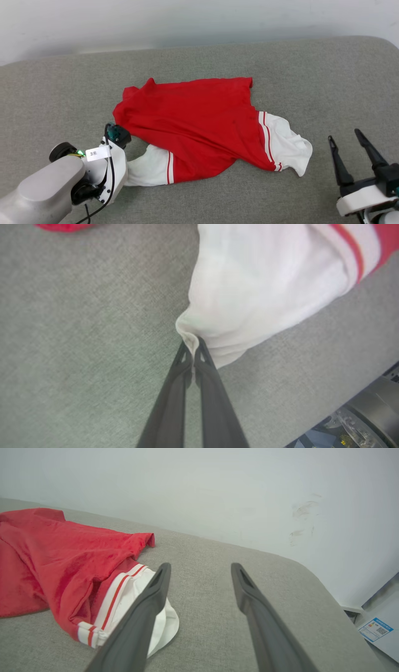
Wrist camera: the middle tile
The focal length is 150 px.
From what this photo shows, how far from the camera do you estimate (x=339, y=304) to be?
0.353ft

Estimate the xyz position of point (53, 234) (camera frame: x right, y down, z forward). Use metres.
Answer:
(-0.091, -0.061, 0.090)

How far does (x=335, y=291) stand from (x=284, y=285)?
3.7 cm

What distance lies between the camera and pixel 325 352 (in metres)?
0.12

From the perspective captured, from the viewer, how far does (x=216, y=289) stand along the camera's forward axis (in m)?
0.10

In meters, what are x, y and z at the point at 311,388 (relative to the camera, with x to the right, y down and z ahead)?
(0.096, 0.049, 0.126)

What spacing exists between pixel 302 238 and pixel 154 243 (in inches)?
3.56

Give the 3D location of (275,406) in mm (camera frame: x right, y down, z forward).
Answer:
(66, 64, 128)

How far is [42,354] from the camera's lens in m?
0.10

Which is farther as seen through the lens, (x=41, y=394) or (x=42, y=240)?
(x=41, y=394)

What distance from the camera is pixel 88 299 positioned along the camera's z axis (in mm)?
97

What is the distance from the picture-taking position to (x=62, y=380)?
0.11m

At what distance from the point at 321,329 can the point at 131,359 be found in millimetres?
141

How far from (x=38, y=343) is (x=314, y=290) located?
0.629ft

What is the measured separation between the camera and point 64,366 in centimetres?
10.7

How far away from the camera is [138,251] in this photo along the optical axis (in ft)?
0.30

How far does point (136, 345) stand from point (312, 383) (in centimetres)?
14.4

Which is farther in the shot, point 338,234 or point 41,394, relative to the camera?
point 41,394

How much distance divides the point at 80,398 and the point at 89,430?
3.0cm

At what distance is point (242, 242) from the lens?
89 mm
